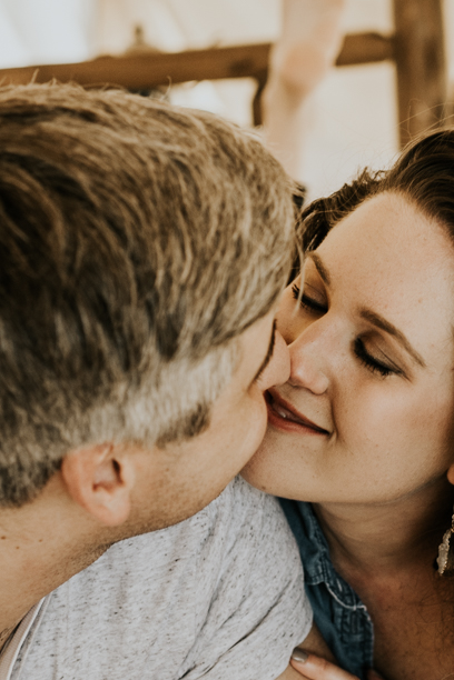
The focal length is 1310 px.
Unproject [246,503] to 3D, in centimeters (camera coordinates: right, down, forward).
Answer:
(2, 15, 119)

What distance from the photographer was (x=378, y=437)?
1.15 metres

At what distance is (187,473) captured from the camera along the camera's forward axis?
927 mm

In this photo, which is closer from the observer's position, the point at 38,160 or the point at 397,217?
the point at 38,160

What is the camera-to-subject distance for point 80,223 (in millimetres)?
793

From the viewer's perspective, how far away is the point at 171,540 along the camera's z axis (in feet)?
3.67

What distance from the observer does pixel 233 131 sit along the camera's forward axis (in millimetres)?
893

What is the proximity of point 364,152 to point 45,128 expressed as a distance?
26.9 inches

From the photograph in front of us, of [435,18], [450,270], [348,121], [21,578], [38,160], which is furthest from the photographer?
[348,121]

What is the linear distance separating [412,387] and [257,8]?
404cm

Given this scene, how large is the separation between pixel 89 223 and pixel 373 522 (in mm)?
592

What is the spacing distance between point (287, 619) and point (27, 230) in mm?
531

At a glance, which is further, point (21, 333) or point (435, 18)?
point (435, 18)

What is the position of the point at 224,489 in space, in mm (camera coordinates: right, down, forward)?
(-2, 121, 1060)

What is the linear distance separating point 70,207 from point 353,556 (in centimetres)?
65

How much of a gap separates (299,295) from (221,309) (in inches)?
15.5

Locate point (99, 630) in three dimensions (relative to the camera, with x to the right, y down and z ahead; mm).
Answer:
(-104, 239, 1081)

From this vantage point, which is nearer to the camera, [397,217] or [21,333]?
[21,333]

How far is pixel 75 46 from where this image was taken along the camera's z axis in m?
5.88

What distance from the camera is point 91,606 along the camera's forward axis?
1086 millimetres

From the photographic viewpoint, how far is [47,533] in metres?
0.94

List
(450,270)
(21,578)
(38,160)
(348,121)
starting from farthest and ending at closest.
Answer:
(348,121) → (450,270) → (21,578) → (38,160)

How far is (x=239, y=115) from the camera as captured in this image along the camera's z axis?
5571 mm
